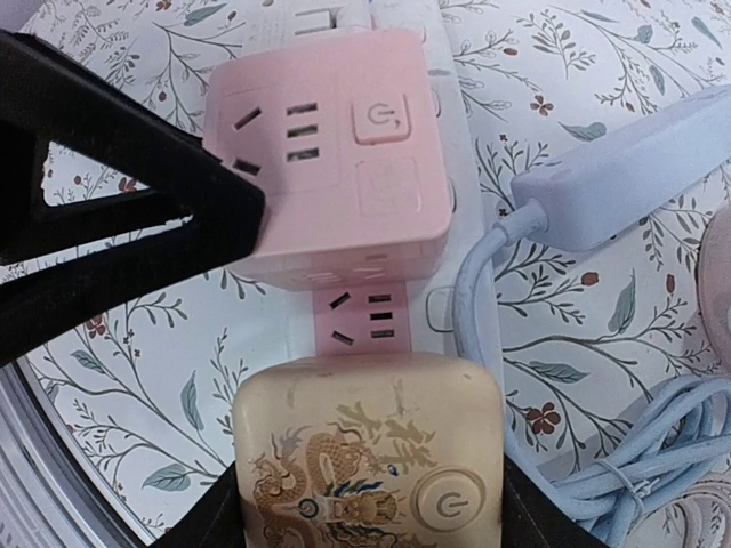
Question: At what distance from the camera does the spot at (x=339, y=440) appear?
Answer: 2.8 inches.

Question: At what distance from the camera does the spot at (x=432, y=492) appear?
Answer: 2.6 inches.

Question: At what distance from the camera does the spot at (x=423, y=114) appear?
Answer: 3.3 inches.

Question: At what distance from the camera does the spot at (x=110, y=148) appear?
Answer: 2.1 inches.

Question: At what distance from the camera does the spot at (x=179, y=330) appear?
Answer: 6.9 inches.

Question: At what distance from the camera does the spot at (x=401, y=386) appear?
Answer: 2.8 inches.

